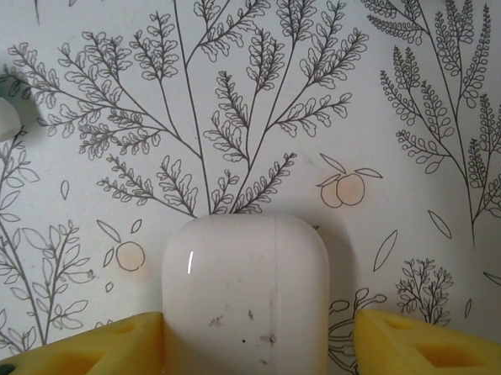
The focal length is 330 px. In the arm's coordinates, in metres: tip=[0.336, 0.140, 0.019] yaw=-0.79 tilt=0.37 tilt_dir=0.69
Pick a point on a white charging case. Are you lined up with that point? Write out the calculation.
White charging case: at (243, 308)
Where the gripper would land: (260, 326)
Offset right in the picture ~ -0.005 m
Offset up in the picture ~ 0.009 m
Picture right, in the arm's axes = (cos(yaw), sin(yaw)) = (cos(-0.79), sin(-0.79)) = (0.704, -0.710)
Picture up, in the arm's axes = (-sin(yaw), cos(yaw)) = (0.710, 0.704)
Move = offset right * picture right + offset up * picture up = -0.005 * (0.704, -0.710) + 0.009 * (0.710, 0.704) = (0.003, 0.010) m
New position = tip + move = (0.336, 0.140) + (0.003, 0.010) = (0.339, 0.150) m
Distance to move = sqrt(0.003**2 + 0.010**2) = 0.010 m
Lined up (within 0.02 m)? 0.010 < 0.02, so yes
